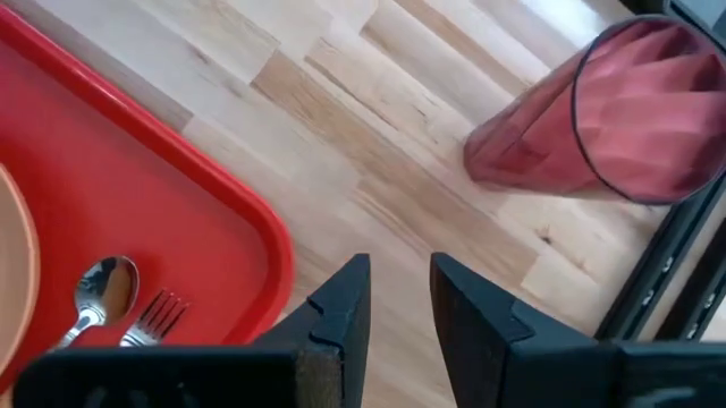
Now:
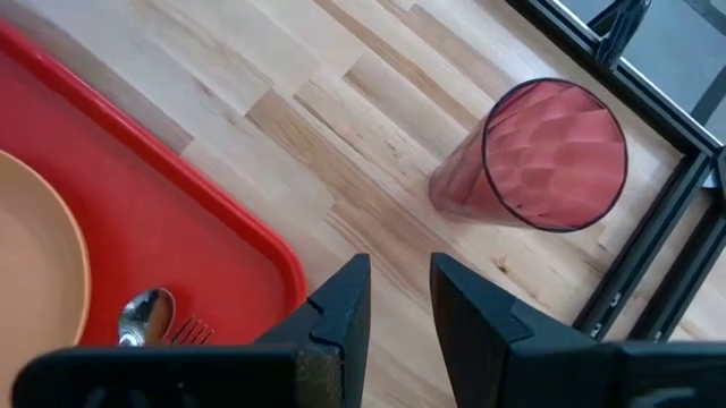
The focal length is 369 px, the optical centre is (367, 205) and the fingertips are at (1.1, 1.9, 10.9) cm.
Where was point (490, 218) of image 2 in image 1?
[548, 188]
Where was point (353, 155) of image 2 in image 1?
[378, 124]
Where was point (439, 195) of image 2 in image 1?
[478, 163]
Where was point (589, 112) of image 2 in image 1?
[694, 56]
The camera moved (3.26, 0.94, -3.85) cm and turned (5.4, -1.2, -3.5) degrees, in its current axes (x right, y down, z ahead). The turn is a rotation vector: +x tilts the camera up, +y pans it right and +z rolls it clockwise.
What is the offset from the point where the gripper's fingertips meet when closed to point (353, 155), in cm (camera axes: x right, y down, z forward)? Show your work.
In image 1: (378, 124)
Lens distortion: small
With the camera's turn undone = (378, 124) rotated by (-5.4, 1.2, 3.5) degrees = (389, 161)
Shift in x = 389 - 353 = 36 px
Pixels from centre = 389 - 367 = 22 px
Depth = (focal length * move right - pixels from centre * move ahead) / shift = (369 * 3.26 - 22 * (-3.85)) / 36 = (1202.94 - (-84.7)) / 36 = 1287.64 / 36 = 35.8 cm
Right of the camera = (x - centre x) * depth / focal length = (353 - 367) * 35.8 / 369 = -1.4 cm
Down from the camera = (y - centre y) * depth / focal length = (155 - 205) * 35.8 / 369 = -4.9 cm
From the fingertips = (right, down, depth) - fingertips = (-1.4, -4.9, 35.8) - (1.1, 1.9, 10.9) = (-2.5, -6.8, 24.9) cm
Is that point where the fingertips would close? no
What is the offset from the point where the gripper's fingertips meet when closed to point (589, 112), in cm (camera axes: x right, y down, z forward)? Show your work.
In image 1: (694, 56)
Lens distortion: small
With the camera's turn undone = (694, 56) rotated by (-5.4, 1.2, 3.5) degrees = (705, 113)
Shift in x = 705 - 589 = 116 px
Pixels from centre = 705 - 367 = 338 px
Depth = (focal length * move right - pixels from centre * move ahead) / shift = (369 * 3.26 - 338 * (-3.85)) / 116 = (1202.94 - (-1301.3)) / 116 = 2504.24 / 116 = 21.6 cm
Right of the camera = (x - centre x) * depth / focal length = (589 - 367) * 21.6 / 369 = 13.0 cm
Down from the camera = (y - centre y) * depth / focal length = (112 - 205) * 21.6 / 369 = -5.4 cm
From the fingertips = (right, down, depth) - fingertips = (13.0, -5.4, 21.6) - (1.1, 1.9, 10.9) = (11.9, -7.3, 10.7) cm
Is that point where the fingertips would close? no
